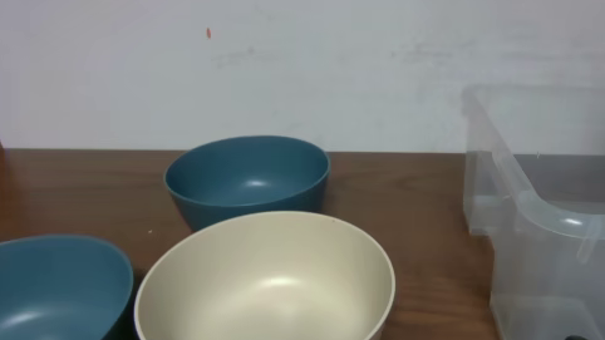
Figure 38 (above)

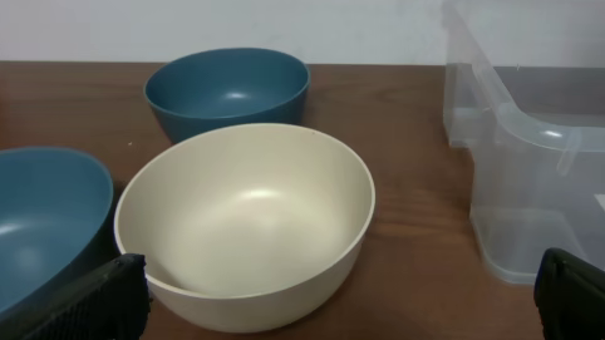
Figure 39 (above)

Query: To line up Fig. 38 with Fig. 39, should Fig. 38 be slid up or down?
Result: up
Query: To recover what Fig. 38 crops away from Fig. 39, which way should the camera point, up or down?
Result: down
